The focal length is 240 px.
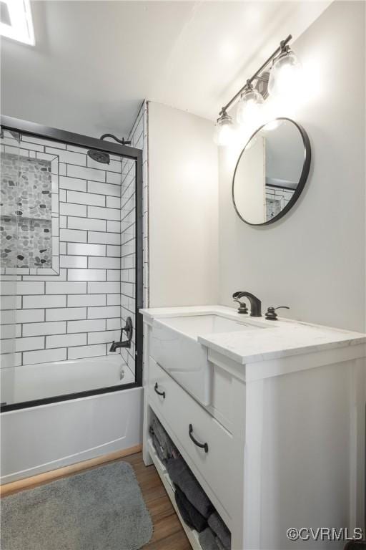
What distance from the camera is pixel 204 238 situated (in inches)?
68.2

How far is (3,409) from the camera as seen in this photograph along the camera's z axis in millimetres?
1288

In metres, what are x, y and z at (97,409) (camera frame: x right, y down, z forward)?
(-0.52, 0.82, 1.45)

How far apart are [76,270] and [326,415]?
6.93ft

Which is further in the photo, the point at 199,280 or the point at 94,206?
the point at 94,206

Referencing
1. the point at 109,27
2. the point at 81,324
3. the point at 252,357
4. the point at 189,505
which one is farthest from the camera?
the point at 81,324

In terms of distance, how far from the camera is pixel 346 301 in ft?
3.00

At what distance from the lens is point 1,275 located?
1744 mm

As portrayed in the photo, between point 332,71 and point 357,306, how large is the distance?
0.95m

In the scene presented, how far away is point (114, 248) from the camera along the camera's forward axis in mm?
2359

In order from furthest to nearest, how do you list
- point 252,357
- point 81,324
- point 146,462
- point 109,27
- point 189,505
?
point 81,324
point 146,462
point 109,27
point 189,505
point 252,357

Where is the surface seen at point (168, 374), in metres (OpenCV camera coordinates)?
(-0.07, 0.45, 1.09)

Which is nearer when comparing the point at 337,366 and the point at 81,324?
the point at 337,366

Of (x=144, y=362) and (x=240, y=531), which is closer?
(x=240, y=531)

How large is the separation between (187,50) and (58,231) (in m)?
1.66

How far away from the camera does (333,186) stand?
3.16 ft

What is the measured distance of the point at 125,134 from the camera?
2.03m

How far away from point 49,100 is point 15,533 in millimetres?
2366

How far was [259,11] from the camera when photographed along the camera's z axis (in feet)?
3.41

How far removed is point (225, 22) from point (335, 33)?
0.47 meters

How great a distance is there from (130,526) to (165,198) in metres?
1.71

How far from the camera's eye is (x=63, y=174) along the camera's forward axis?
2164 mm

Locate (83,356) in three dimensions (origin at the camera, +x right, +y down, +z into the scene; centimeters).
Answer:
(-92, 75, 220)
